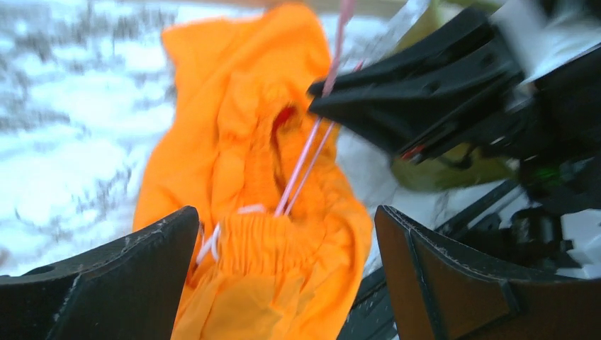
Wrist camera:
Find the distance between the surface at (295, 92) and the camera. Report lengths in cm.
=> 38.0 cm
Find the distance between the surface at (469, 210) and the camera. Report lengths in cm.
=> 55.5 cm
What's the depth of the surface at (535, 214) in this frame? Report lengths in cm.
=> 42.3 cm
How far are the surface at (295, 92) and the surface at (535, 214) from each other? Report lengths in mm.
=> 371 mm
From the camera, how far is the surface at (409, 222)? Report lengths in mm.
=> 116 mm
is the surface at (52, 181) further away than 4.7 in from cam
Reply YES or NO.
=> YES
